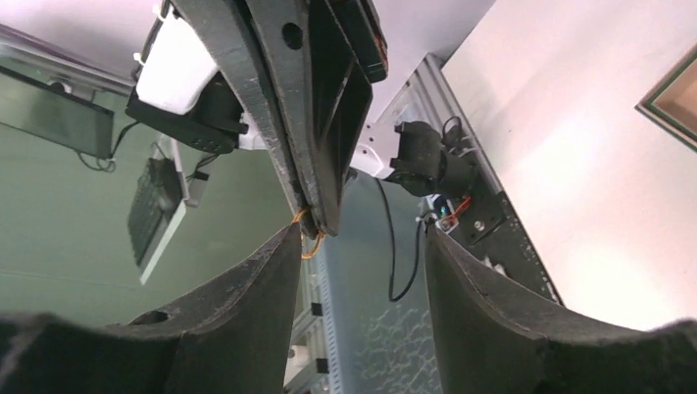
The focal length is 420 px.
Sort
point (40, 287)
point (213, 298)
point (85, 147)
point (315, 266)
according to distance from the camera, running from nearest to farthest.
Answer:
point (213, 298) < point (85, 147) < point (315, 266) < point (40, 287)

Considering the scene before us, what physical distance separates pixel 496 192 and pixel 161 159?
0.585 m

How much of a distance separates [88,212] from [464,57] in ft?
4.172

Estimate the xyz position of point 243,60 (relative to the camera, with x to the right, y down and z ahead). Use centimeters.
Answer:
(-3.9, -5.1, 15.6)

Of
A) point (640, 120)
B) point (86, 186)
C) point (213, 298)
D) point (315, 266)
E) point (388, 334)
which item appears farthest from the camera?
point (86, 186)

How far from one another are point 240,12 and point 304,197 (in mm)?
73

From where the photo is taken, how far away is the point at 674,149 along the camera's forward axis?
391 millimetres

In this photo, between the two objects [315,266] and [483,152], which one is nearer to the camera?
[483,152]

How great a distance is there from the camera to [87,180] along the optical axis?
1.333m

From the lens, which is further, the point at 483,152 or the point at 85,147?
the point at 85,147

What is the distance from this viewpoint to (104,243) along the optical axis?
146.3 cm

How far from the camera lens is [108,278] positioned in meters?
1.535

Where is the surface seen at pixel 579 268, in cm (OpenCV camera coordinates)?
(25.0, 7.7, 44.7)

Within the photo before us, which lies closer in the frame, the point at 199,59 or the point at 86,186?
the point at 199,59

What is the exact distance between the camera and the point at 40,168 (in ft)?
4.177

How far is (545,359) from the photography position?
51 millimetres

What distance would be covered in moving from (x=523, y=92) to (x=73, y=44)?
727mm

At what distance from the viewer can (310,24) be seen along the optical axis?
0.558ft

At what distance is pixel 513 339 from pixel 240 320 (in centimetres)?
4.7

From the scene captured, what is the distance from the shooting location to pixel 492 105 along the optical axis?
2.044 ft

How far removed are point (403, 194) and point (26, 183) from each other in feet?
3.888

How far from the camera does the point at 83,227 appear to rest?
141.4 cm

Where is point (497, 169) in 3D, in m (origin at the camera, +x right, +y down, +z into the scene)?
(0.210, -0.039, 0.585)
